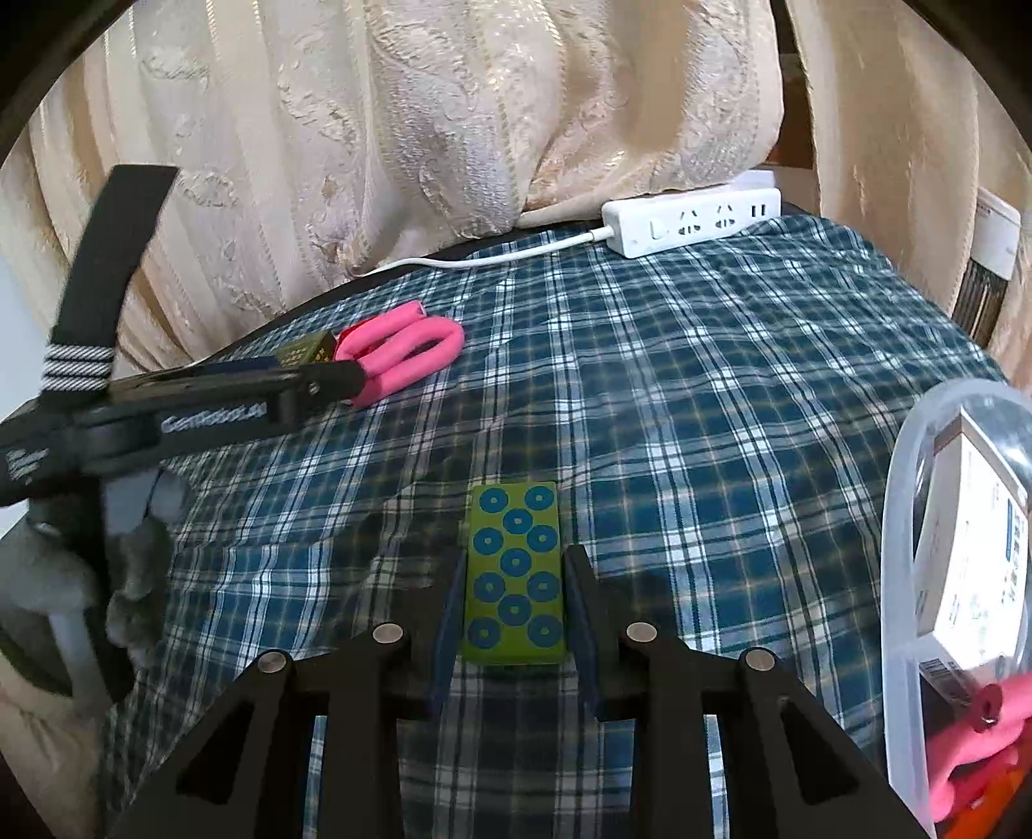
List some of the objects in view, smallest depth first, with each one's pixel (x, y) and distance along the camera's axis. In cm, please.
pink foam-handled object: [398, 348], 22.0 cm
white power strip: [642, 226], 26.4 cm

